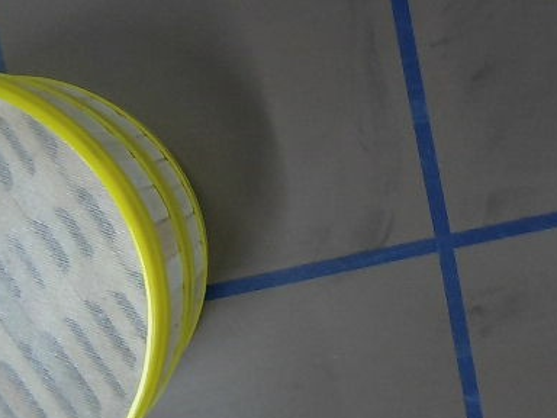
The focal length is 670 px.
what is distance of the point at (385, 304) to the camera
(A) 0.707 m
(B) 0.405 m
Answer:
(B) 0.405 m
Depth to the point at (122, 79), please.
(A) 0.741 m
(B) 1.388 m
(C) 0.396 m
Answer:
(C) 0.396 m
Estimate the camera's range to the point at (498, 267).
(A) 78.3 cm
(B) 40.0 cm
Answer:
(B) 40.0 cm
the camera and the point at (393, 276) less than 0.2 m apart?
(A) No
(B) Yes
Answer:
(A) No
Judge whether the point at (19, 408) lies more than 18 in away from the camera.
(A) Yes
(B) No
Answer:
(B) No
